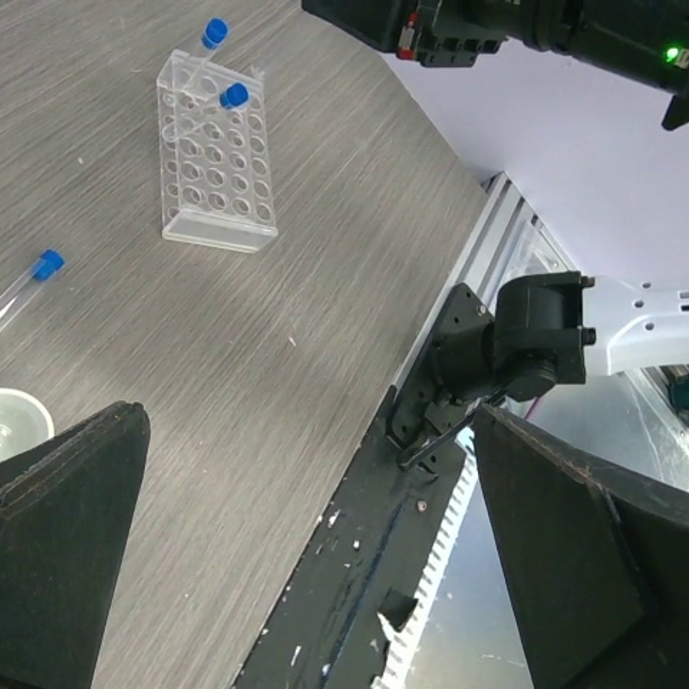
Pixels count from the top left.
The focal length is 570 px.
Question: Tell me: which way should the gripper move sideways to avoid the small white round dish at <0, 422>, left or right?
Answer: right

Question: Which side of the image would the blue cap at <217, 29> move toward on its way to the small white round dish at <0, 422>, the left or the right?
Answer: left

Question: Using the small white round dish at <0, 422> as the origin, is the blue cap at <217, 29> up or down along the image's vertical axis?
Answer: up

